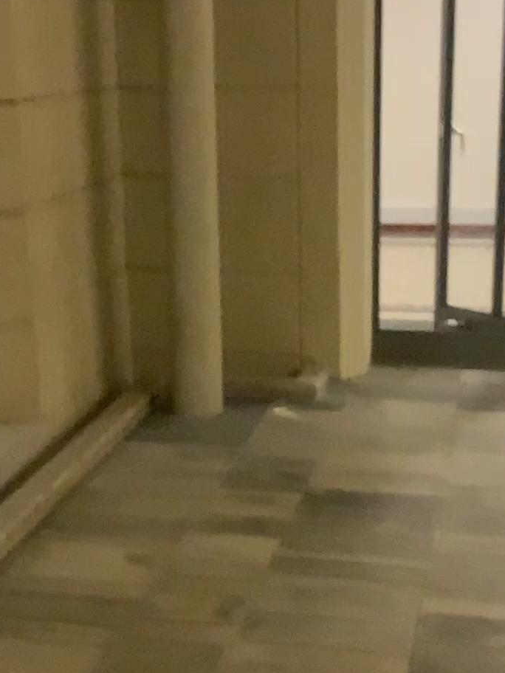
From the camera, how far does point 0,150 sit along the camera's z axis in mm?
4264

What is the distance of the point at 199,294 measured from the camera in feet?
15.5

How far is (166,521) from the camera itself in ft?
12.5

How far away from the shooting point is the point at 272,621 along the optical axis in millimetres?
3139

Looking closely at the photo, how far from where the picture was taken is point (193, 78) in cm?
456

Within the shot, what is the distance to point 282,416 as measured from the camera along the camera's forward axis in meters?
4.81

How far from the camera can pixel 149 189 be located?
477 centimetres

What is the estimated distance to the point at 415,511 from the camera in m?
3.84
